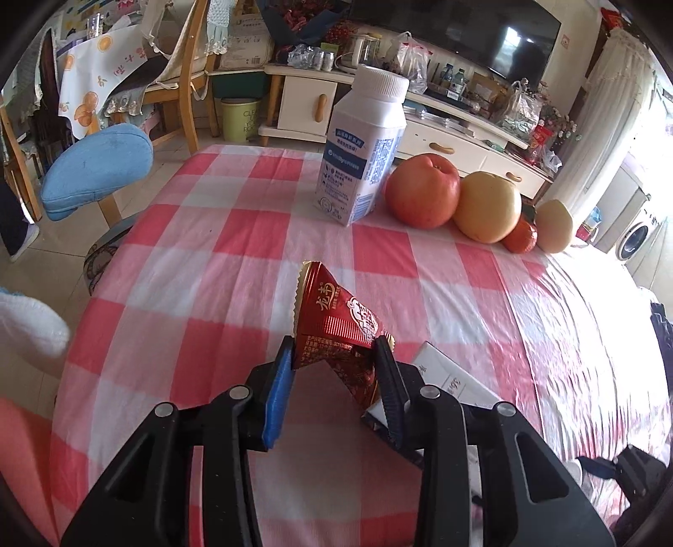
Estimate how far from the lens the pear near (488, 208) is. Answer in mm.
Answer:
223 mm.
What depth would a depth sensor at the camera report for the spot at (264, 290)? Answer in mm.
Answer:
174 mm.
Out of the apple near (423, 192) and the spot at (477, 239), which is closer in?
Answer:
The apple near (423, 192).
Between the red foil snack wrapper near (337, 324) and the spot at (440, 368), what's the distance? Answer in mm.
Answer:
64 mm.
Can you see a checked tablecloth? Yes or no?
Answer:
Yes.
